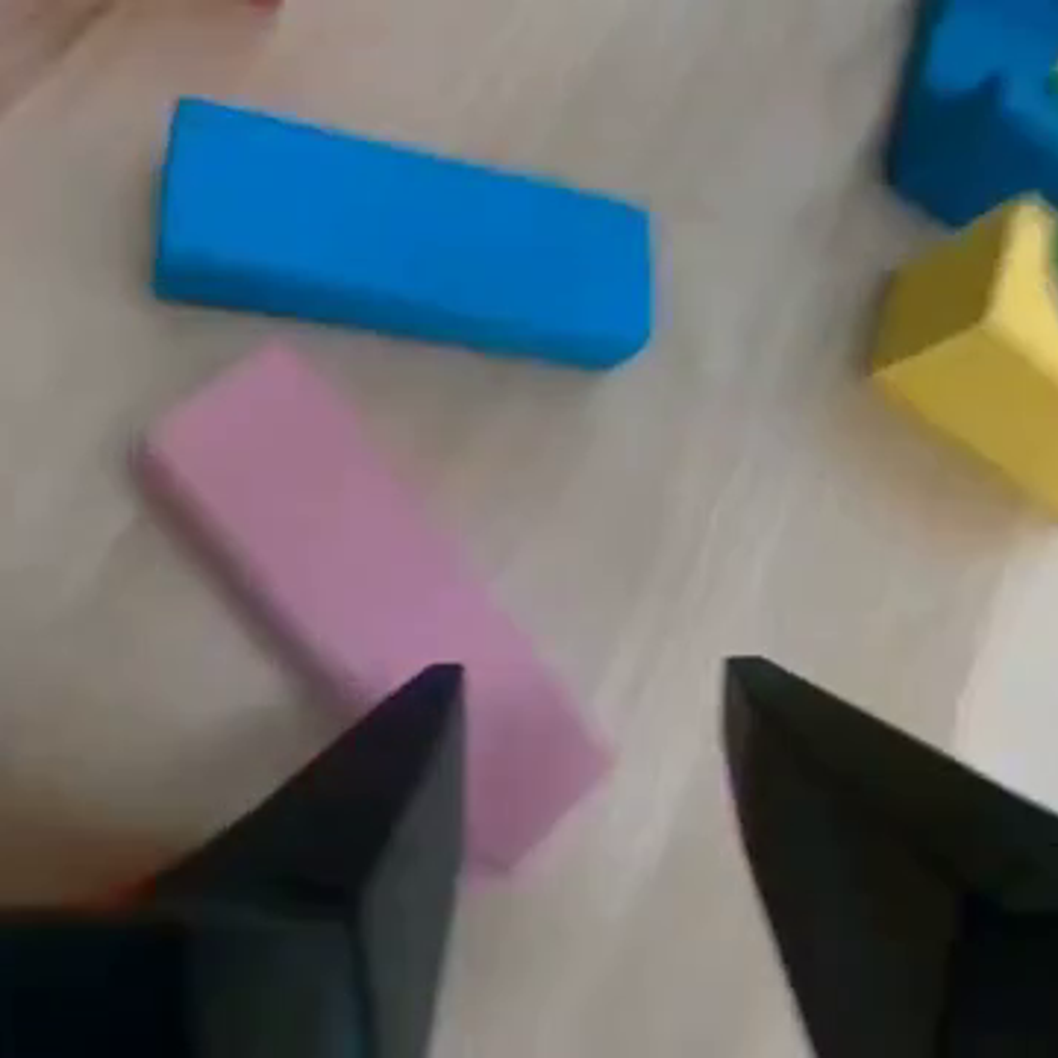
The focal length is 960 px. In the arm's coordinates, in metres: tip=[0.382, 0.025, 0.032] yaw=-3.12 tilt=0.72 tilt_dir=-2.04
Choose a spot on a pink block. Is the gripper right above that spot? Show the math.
Pink block: at (374, 612)
Spot straight below the gripper: (473, 715)
Error right in the picture ≈ -0.016 m
Error up in the picture ≈ 0.014 m
Picture right, in the arm's axes = (cos(yaw), sin(yaw)) = (cos(-3.12), sin(-3.12)) = (-1.000, -0.022)
Picture up, in the arm's axes = (-sin(yaw), cos(yaw)) = (0.022, -1.000)
Move = error right × picture right + error up × picture up = -0.016 × (-1.000, -0.022) + 0.014 × (0.022, -1.000) = (0.016, -0.014) m
New position = tip + move = (0.382, 0.025) + (0.016, -0.014) = (0.398, 0.011) m
Length of the move = √(0.016² + (-0.014)²) = 0.021 m
Lined up (within 0.02 m)? 0.021 ≥ 0.02, so no
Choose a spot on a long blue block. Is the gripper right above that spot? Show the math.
Long blue block: at (401, 239)
Spot straight below the gripper: (473, 715)
Error right in the picture ≈ -0.019 m
Error up in the picture ≈ 0.065 m
Picture right, in the arm's axes = (cos(yaw), sin(yaw)) = (cos(-3.12), sin(-3.12)) = (-1.000, -0.022)
Picture up, in the arm's axes = (-sin(yaw), cos(yaw)) = (0.022, -1.000)
Move = error right × picture right + error up × picture up = -0.019 × (-1.000, -0.022) + 0.065 × (0.022, -1.000) = (0.020, -0.065) m
New position = tip + move = (0.382, 0.025) + (0.020, -0.065) = (0.402, -0.040) m
Length of the move = √(0.020² + (-0.065)²) = 0.068 m
Lined up (within 0.02 m)? 0.068 ≥ 0.02, so no
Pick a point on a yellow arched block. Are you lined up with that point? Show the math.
Yellow arched block: at (1038, 371)
Spot straight below the gripper: (473, 715)
Error right in the picture ≈ 0.094 m
Error up in the picture ≈ 0.060 m
Picture right, in the arm's axes = (cos(yaw), sin(yaw)) = (cos(-3.12), sin(-3.12)) = (-1.000, -0.022)
Picture up, in the arm's axes = (-sin(yaw), cos(yaw)) = (0.022, -1.000)
Move = error right × picture right + error up × picture up = 0.094 × (-1.000, -0.022) + 0.060 × (0.022, -1.000) = (-0.093, -0.062) m
New position = tip + move = (0.382, 0.025) + (-0.093, -0.062) = (0.289, -0.037) m
Length of the move = √((-0.093)² + (-0.062)²) = 0.112 m
Lined up (within 0.02 m)? 0.112 ≥ 0.02, so no
